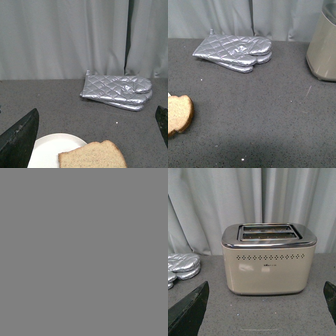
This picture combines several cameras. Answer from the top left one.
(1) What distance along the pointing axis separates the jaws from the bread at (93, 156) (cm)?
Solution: 10.3 cm.
